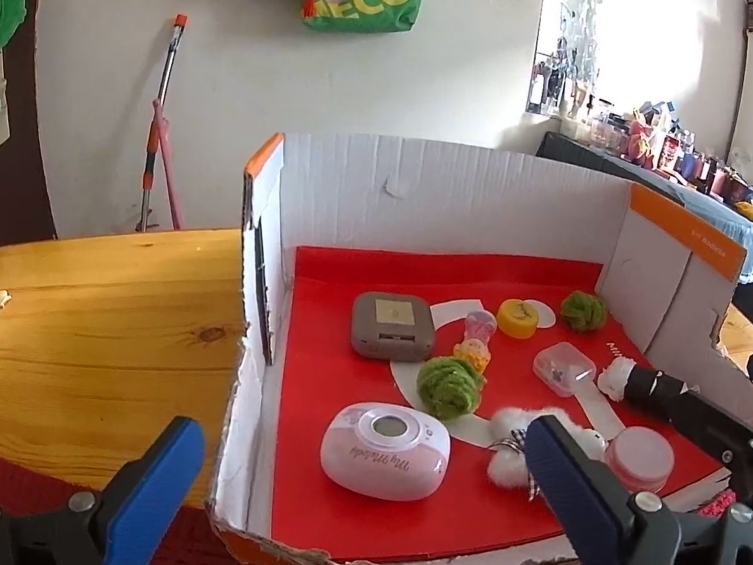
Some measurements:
If the grey square case near <392, 325> were picked up and set down at the yellow round cap near <516, 318>, it would have traveled across the image to the right.
Since the white fluffy toy won't move, the grey square case near <392, 325> must go to the right in the image to meet it.
Looking at the image, the yellow round cap near <516, 318> is positioned relative to the white fluffy toy in this vertical direction: up.
